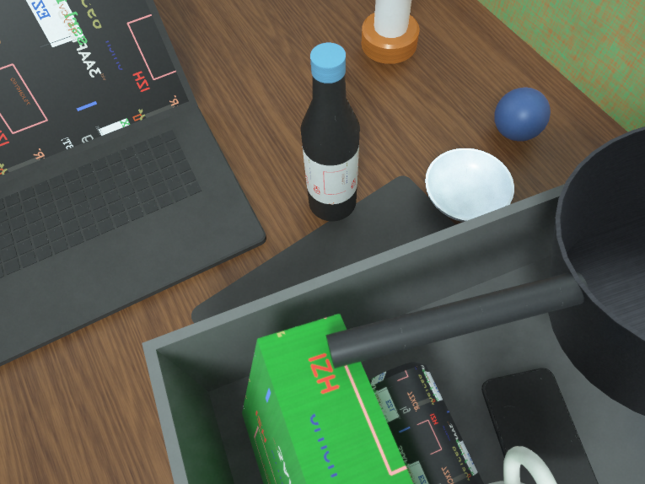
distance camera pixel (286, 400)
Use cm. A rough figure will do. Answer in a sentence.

It's about 31 cm away.

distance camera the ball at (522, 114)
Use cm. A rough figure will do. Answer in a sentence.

It's about 61 cm away.

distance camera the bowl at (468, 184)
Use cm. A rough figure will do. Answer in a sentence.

It's about 63 cm away.

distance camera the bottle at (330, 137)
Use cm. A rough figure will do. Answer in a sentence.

It's about 48 cm away.

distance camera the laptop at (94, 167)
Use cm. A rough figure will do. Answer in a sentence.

It's about 65 cm away.

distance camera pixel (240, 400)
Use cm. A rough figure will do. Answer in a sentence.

It's about 52 cm away.

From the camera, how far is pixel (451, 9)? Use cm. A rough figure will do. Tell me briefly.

About 78 cm.

